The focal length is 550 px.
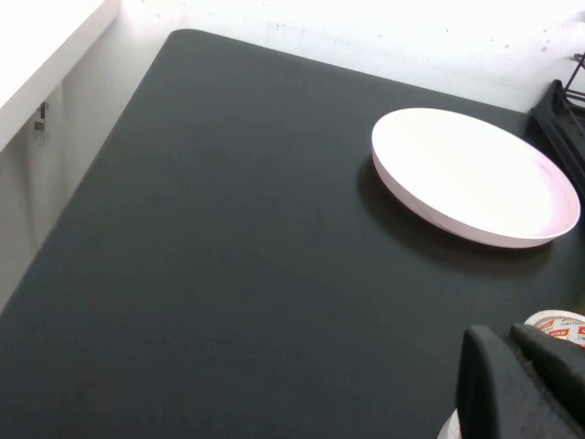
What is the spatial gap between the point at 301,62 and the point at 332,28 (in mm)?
58

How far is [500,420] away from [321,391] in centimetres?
24.0

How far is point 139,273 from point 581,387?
289mm

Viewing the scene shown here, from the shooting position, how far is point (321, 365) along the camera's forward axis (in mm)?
321

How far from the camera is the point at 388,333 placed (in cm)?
35.3

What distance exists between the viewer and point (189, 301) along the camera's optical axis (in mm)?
333

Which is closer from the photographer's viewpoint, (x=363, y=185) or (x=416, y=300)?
(x=416, y=300)

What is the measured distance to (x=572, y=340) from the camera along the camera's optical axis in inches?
14.79

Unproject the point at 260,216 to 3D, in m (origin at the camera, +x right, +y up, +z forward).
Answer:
(-0.021, 0.008, 0.411)

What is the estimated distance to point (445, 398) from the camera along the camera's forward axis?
0.326 metres

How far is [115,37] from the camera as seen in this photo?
0.668 meters

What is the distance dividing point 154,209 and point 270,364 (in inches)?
5.65

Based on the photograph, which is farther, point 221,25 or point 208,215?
point 221,25

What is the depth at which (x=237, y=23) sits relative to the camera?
0.652 meters

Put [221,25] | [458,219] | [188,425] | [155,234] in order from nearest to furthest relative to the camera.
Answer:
[188,425] < [155,234] < [458,219] < [221,25]

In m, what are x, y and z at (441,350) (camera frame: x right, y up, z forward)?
(0.097, -0.079, 0.353)

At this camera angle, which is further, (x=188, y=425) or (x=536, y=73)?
(x=536, y=73)

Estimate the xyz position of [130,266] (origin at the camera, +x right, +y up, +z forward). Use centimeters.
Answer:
(-9.8, -2.5, 34.3)

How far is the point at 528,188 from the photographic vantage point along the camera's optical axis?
1.768 feet

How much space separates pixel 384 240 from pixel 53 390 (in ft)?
0.830

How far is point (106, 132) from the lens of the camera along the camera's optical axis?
751 millimetres

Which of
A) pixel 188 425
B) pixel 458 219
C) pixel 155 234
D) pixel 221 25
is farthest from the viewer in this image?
pixel 221 25

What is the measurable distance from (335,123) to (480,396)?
0.470 m
